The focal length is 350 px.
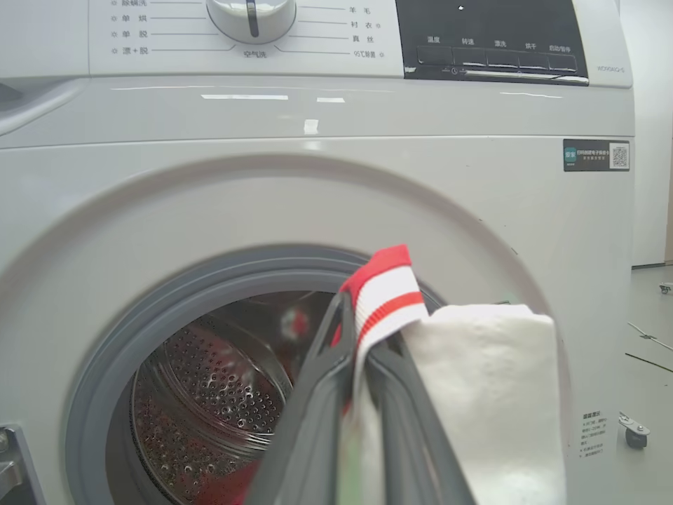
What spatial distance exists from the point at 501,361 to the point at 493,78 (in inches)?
8.22

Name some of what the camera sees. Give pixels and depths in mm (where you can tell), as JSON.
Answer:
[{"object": "grey rubber ring", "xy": [106, 351]}, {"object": "cloth", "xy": [491, 393], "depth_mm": 77}]

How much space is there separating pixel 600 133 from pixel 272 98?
0.232m

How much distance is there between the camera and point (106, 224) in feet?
0.697

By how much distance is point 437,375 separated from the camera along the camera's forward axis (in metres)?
0.080

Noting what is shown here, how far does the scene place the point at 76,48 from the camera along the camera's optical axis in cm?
18.8

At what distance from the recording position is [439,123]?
216mm

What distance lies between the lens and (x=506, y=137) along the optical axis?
0.732ft

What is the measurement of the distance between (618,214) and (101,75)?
35.7 cm

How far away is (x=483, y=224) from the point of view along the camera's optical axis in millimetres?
231

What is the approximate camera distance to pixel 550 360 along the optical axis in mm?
76

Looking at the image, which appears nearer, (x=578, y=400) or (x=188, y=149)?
(x=188, y=149)

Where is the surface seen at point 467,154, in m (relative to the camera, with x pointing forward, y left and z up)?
(0.222, -0.088, 0.065)

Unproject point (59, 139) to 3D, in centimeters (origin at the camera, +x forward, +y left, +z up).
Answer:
(19.3, 15.2, 6.2)

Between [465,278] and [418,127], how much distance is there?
112 millimetres

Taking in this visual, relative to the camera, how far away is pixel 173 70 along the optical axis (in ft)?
0.639

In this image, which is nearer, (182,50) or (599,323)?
(182,50)
